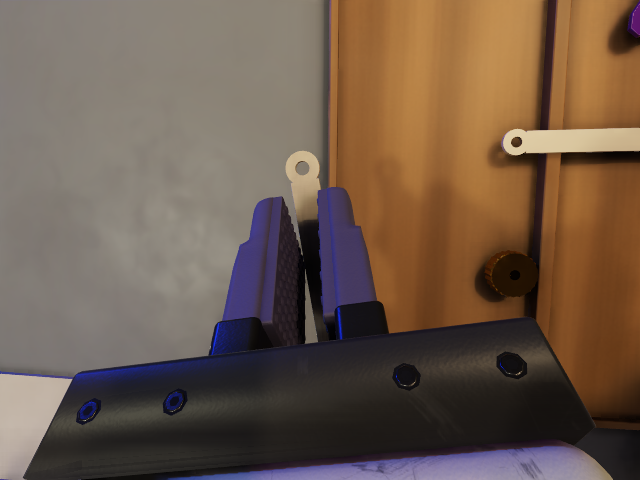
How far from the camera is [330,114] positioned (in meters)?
0.199

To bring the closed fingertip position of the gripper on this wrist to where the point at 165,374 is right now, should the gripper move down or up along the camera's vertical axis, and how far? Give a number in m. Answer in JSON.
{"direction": "down", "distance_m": 0.031}

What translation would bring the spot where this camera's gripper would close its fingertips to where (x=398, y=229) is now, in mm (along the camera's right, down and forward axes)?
(51, -3, 74)

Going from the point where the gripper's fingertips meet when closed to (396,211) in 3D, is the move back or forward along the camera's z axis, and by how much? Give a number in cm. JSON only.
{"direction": "forward", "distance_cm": 7.3}

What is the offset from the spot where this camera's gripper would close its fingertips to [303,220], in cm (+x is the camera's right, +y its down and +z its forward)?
(-0.3, -0.5, 0.9)

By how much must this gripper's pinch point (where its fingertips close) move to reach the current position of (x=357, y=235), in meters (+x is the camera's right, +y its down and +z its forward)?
(0.014, 0.002, -0.034)

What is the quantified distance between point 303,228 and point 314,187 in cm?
1.8

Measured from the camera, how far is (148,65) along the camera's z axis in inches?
8.60

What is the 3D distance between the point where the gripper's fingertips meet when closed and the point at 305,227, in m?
0.010

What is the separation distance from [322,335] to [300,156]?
0.248 feet

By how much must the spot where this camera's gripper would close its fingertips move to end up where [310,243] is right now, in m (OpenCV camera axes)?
(0.000, 0.005, 0.010)

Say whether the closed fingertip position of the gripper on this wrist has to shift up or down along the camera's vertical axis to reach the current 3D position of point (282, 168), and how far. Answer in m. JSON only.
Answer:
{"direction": "up", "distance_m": 0.042}

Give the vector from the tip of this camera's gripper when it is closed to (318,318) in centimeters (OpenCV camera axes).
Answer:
(0.3, 3.7, 1.3)

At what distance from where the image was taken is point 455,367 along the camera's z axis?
2.33 inches

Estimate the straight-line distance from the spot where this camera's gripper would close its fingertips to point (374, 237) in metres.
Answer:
0.084

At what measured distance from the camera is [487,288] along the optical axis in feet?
0.668

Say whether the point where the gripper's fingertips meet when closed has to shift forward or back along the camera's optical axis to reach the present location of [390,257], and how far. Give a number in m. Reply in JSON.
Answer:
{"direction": "forward", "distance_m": 0.076}

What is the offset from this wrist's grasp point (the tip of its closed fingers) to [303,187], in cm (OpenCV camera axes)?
(-0.3, -1.8, 0.8)

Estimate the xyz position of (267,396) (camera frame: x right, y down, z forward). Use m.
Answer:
(-0.010, 0.028, 0.061)
